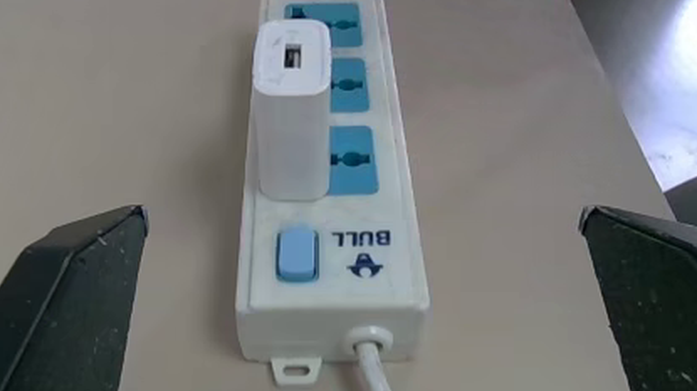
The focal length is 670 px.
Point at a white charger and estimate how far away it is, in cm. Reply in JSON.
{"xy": [291, 106], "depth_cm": 19.0}
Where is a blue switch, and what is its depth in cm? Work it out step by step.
Position in the image: (294, 255)
Endpoints: (276, 255), (318, 255)
Apparent span = 318 - 276 = 42 px
Real span ~ 1.3 cm
Distance from the camera = focal length * real span / apparent span = 670 * 1.3 / 42 = 20.7 cm
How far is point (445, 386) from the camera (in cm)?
21.0
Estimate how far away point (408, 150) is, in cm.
28.3
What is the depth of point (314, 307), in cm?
19.2
